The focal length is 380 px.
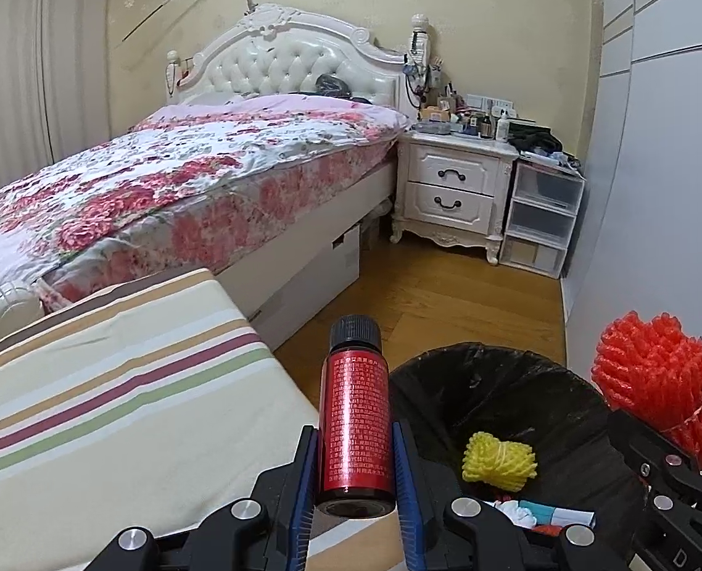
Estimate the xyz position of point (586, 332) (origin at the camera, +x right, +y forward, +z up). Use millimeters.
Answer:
(733, 1007, -121)

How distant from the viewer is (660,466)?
0.09m

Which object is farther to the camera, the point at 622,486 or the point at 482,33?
the point at 482,33

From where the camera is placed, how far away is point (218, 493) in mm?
163

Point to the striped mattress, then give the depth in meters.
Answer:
(60, 423), 0.191 meters

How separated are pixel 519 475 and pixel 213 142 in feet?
3.74

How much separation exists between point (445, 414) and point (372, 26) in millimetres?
2153

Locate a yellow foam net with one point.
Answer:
(499,458)

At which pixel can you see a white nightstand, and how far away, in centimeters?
(454,188), 164.0 centimeters

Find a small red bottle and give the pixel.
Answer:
[354, 423]

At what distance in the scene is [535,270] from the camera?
1693 millimetres

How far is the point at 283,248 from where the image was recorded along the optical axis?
1.04 metres

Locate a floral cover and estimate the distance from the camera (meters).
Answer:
[202, 176], 0.758 meters

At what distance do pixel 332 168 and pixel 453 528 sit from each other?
1.19 m

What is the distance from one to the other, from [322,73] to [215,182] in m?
1.56

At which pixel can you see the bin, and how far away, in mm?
(510,386), 368 mm

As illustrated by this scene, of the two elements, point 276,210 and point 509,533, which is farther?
point 276,210

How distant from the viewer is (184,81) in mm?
2326

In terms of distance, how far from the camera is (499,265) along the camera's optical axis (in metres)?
1.74

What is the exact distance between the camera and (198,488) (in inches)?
6.46

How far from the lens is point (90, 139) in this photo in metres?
2.36

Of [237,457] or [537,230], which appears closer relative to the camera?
[237,457]

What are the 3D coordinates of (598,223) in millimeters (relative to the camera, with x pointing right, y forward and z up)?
(888, 1155, 260)
